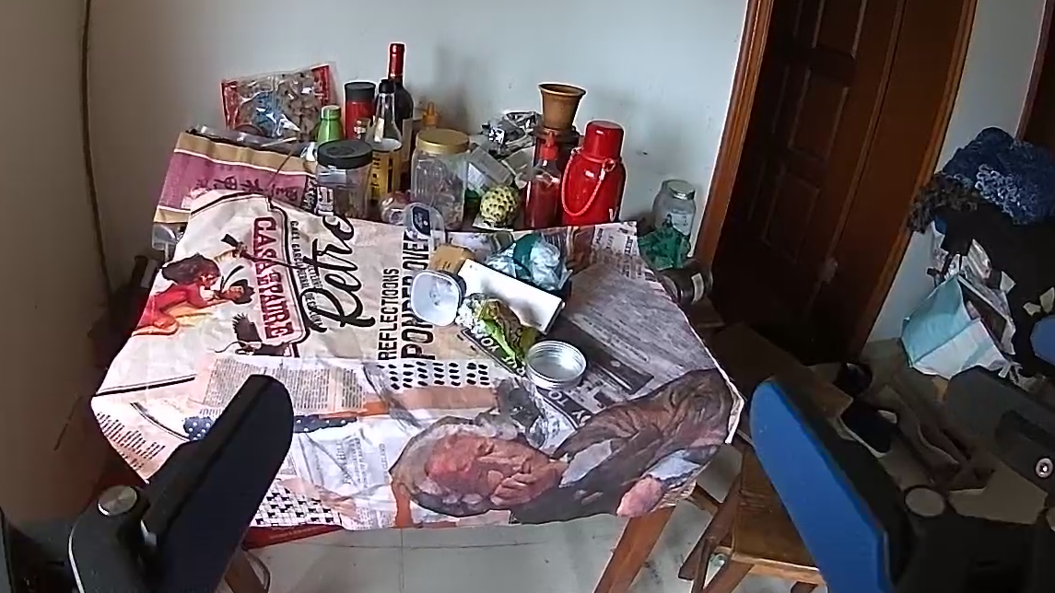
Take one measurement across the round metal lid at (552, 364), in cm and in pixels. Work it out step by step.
True size ≈ 7.2 cm
Endpoints: (525, 355), (582, 374)
Size in pixels = √((582 − 525)² + (374 − 355)²) = 60 px
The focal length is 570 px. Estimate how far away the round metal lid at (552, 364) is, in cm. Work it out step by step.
Depth = focal length × true size ÷ size in pixels = 570 × 7.2 ÷ 60 = 68.4 cm
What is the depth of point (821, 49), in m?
1.835
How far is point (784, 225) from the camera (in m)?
2.127
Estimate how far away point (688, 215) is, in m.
1.319
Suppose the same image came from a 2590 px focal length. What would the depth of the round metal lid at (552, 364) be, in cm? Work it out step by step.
Depth = focal length × true size ÷ size in pixels = 2590 × 7.2 ÷ 60 = 310.8 cm
